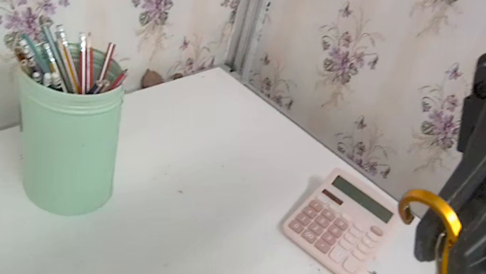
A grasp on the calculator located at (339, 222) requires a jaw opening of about 0.115 metres.
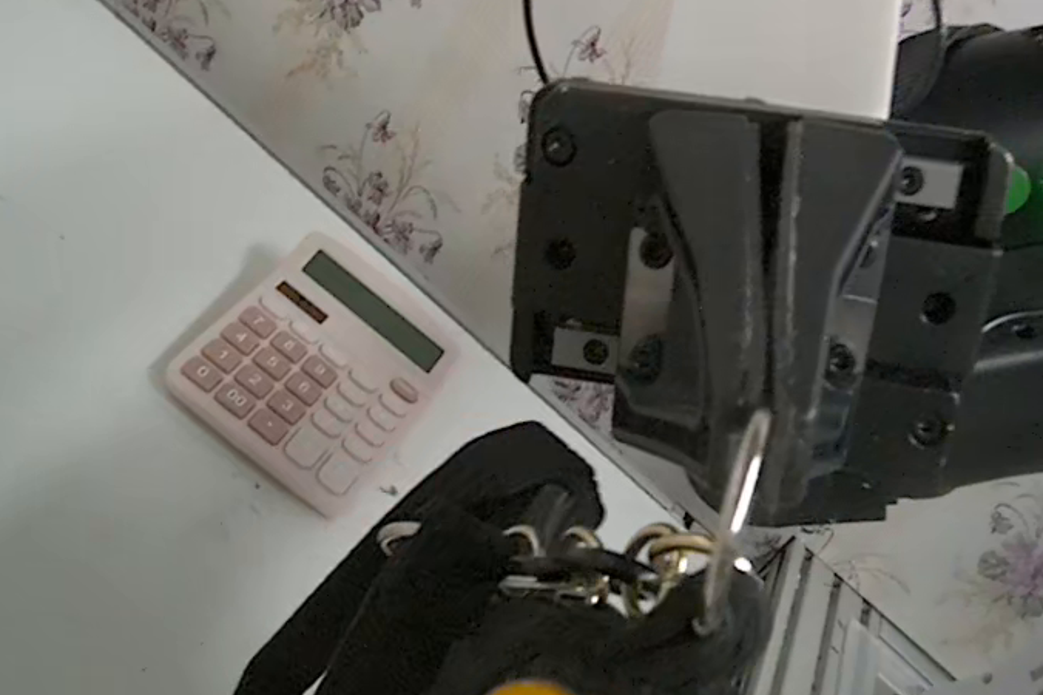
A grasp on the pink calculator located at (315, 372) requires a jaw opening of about 0.116 metres.
